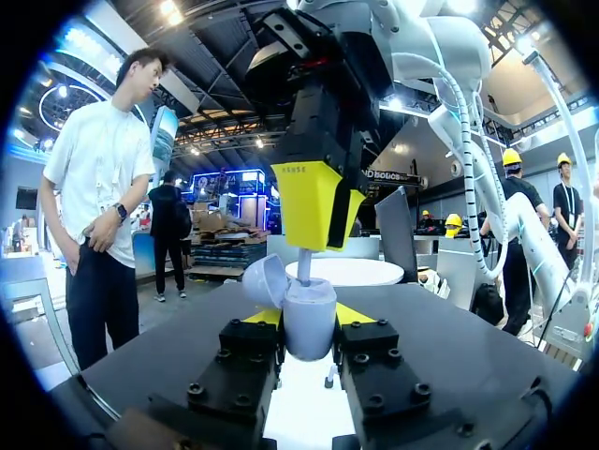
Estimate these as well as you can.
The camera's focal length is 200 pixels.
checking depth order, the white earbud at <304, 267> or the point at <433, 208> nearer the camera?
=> Pretty sure it's the white earbud at <304, 267>.
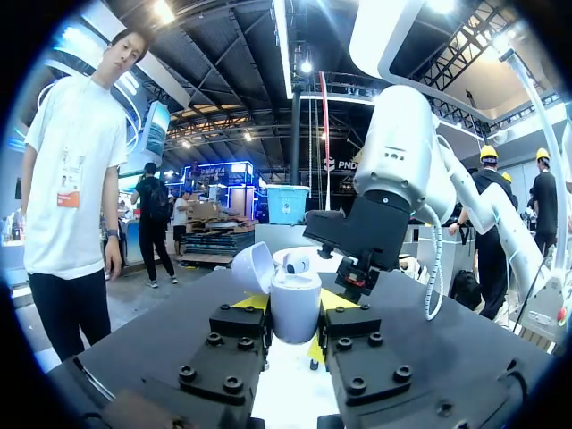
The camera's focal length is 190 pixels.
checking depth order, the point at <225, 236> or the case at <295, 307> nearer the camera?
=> Pretty sure it's the case at <295, 307>.
